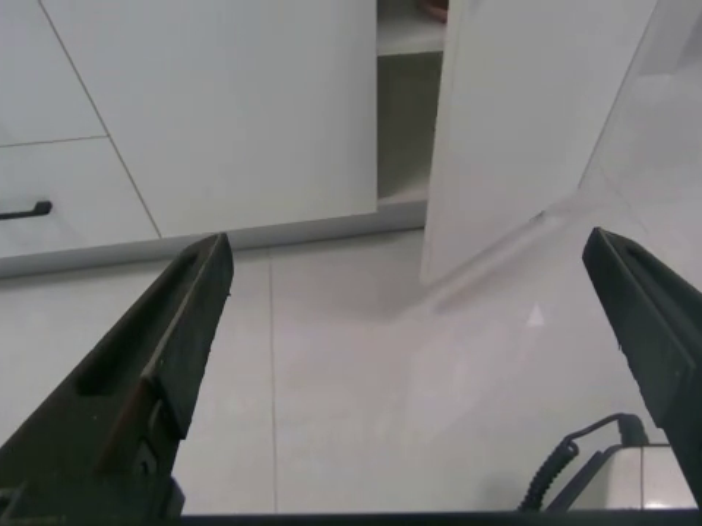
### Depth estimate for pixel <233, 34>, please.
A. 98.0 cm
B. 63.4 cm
B. 63.4 cm

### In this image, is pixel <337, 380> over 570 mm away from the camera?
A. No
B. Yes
B. Yes

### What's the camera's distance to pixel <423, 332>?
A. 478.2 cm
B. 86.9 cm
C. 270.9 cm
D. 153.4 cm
B. 86.9 cm

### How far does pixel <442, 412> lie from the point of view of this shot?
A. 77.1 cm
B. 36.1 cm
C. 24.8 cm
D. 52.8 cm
A. 77.1 cm

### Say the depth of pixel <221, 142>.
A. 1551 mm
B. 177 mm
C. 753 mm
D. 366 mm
C. 753 mm

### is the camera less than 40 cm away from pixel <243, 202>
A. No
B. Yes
A. No

